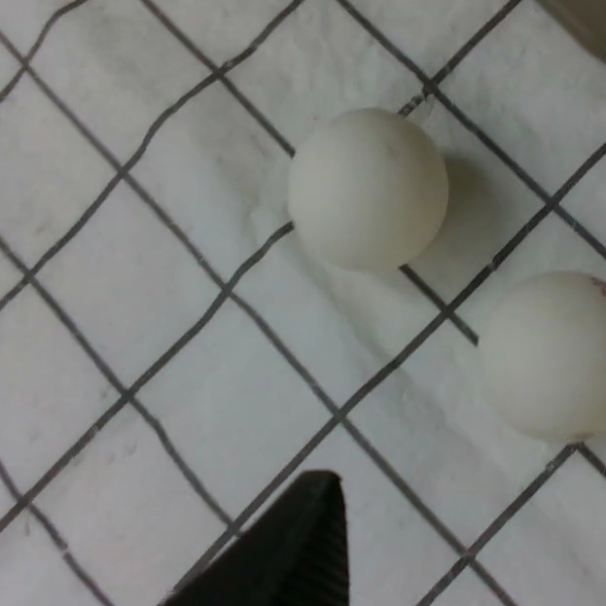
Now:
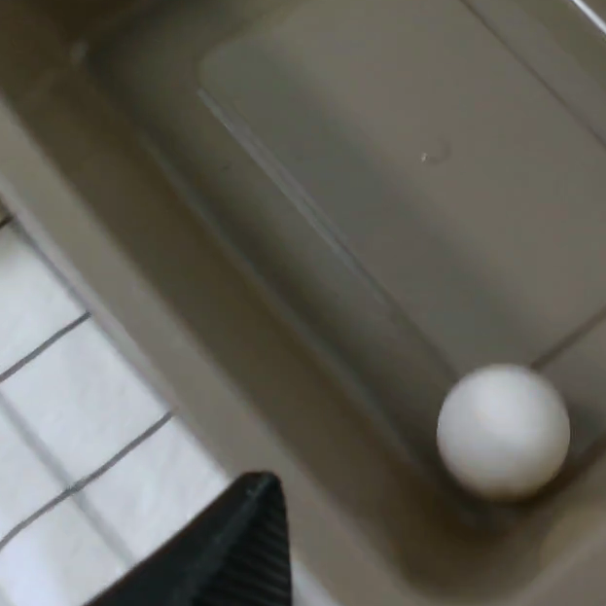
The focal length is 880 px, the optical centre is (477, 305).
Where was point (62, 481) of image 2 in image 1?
[207, 63]
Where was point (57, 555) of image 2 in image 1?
[213, 144]
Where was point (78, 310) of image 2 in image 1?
out of view
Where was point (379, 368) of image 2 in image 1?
out of view
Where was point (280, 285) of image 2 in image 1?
out of view
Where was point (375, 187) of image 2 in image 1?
out of view
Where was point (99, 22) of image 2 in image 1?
out of view
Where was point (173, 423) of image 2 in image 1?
out of view
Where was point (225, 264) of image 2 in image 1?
out of view
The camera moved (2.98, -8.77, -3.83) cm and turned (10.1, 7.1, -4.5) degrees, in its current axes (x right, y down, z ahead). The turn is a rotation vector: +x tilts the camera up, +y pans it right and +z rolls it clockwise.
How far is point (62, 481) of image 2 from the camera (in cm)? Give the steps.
Same point in image 1: (207, 63)
Lens distortion: small
With the camera's turn undone = (207, 63) rotated by (-10.1, -7.1, 4.5) degrees = (109, 192)
Parallax in y = 192 - 481 = -289 px
Pixels from centre = 192 - 305 = -113 px
Depth = (focal length * move down - pixels from centre * move ahead) / parallax = (880 * (-8.77) - (-113) * (-3.83)) / (-289) = (-7717.6 - 432.79) / (-289) = -8150.39 / (-289) = 28.2 cm
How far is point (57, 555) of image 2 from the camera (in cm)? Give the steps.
Same point in image 1: (213, 144)
Lens distortion: small
With the camera's turn undone = (213, 144) rotated by (-10.1, -7.1, 4.5) degrees = (103, 272)
Parallax in y = 272 - 555 = -283 px
Pixels from centre = 272 - 305 = -33 px
Depth = (focal length * move down - pixels from centre * move ahead) / parallax = (880 * (-8.77) - (-33) * (-3.83)) / (-283) = (-7717.6 - 126.39) / (-283) = -7843.99 / (-283) = 27.7 cm
